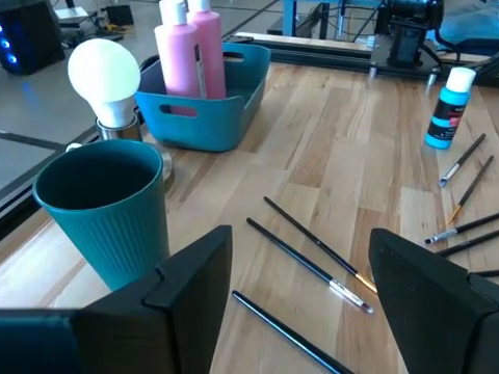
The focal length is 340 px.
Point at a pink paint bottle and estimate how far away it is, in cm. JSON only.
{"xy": [180, 55], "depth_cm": 36.9}
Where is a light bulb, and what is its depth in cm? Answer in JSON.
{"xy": [103, 69], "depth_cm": 28.3}
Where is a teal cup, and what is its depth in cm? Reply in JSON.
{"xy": [99, 193], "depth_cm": 26.7}
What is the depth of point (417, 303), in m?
0.079
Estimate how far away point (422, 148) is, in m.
0.447
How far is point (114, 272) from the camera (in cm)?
24.8
